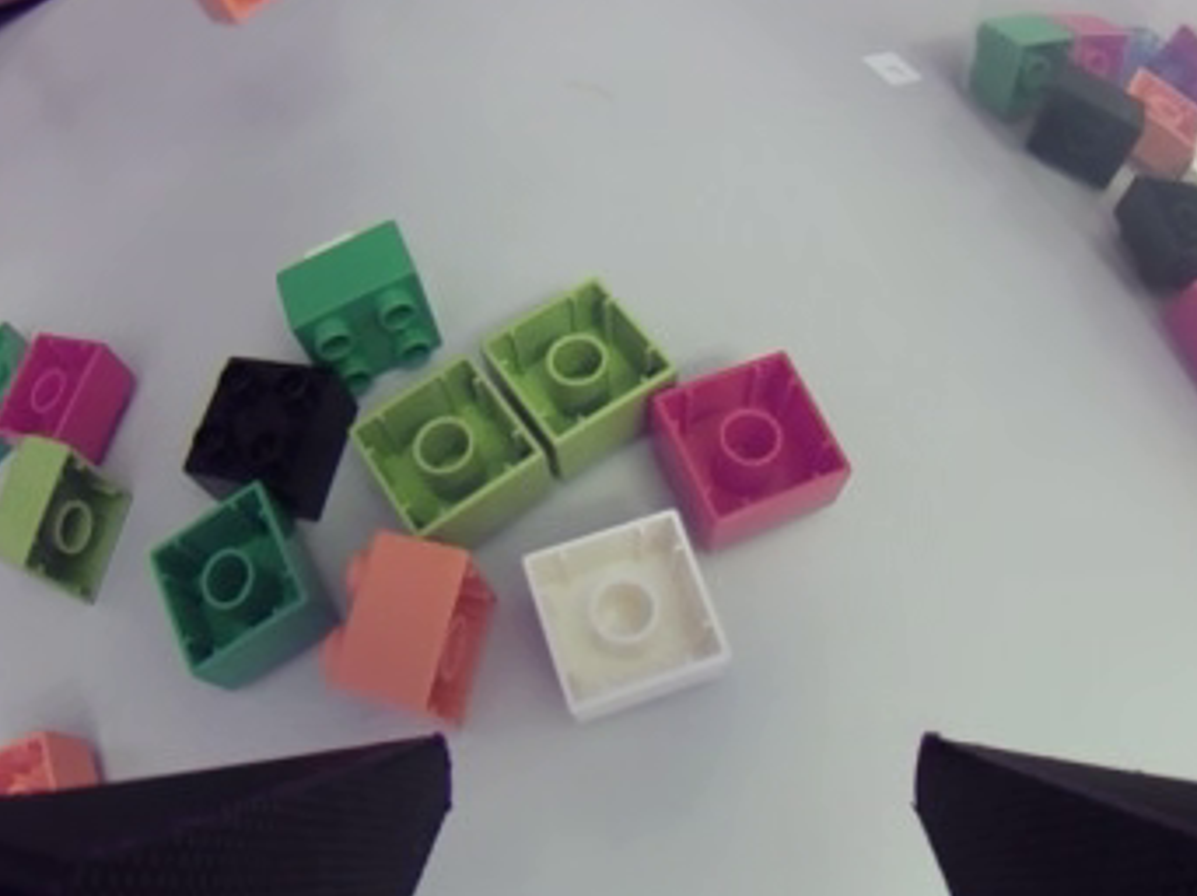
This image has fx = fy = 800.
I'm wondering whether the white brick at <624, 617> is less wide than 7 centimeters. Yep
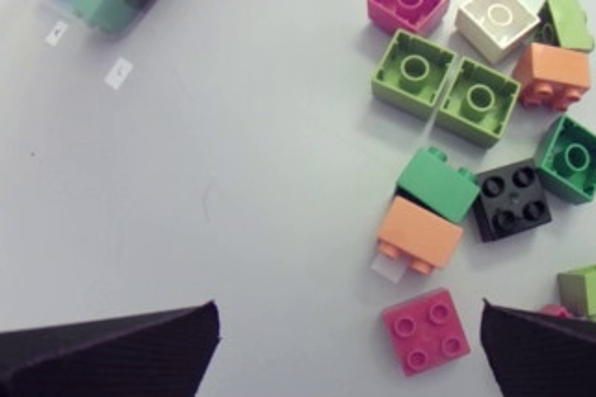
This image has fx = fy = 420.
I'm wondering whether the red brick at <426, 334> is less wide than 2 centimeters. Nope
